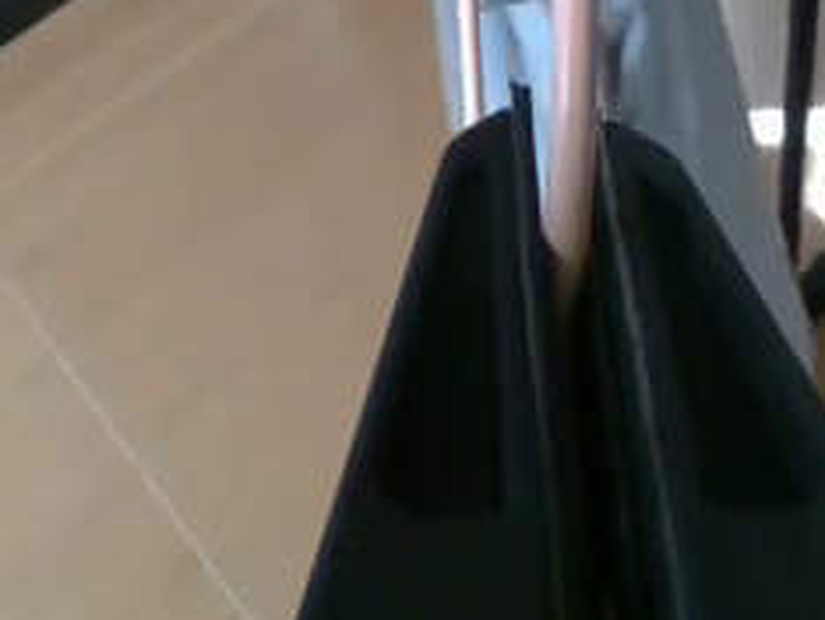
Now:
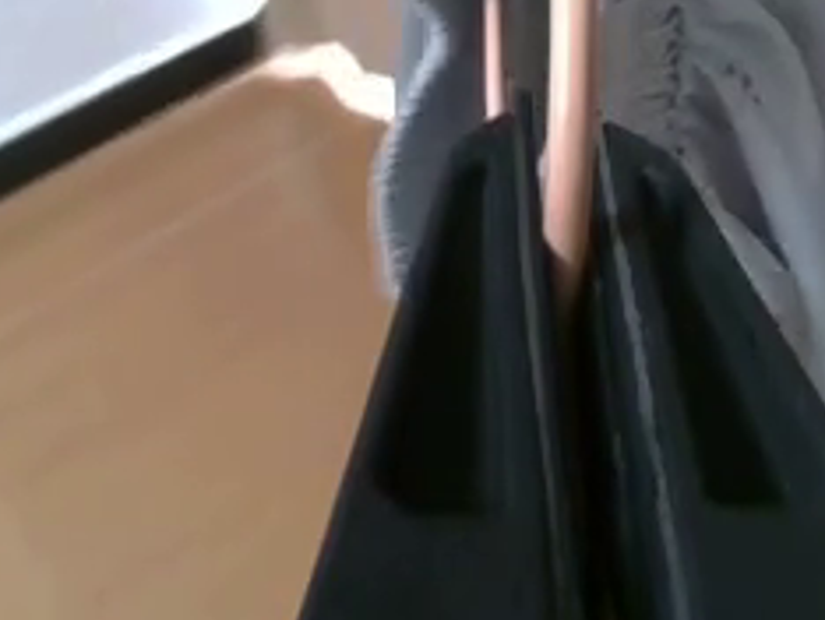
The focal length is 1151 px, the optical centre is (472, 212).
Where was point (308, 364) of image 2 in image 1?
[349, 176]
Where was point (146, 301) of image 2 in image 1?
[179, 125]
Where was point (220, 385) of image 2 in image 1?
[263, 204]
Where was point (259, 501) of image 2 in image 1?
[315, 315]
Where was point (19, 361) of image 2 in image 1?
[61, 195]
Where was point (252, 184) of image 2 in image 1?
out of view
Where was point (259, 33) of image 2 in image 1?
out of view
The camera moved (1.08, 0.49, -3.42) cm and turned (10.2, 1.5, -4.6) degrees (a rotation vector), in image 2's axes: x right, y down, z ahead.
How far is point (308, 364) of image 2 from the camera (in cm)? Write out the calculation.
Match in image 1: (349, 176)
Lens distortion: small
Corrected for the turn = (349, 176) rotated by (-10.2, -1.5, 4.6) degrees = (312, 371)
Disparity in y = 371 - 364 = 7 px, too small to triangulate
Depth ~ 154.1 cm
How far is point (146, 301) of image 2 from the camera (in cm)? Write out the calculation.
Match in image 1: (179, 125)
Lens distortion: small
Corrected for the turn = (179, 125) rotated by (-10.2, -1.5, 4.6) degrees = (146, 306)
Disparity in y = 306 - 301 = 5 px, too small to triangulate
Depth ~ 167.3 cm
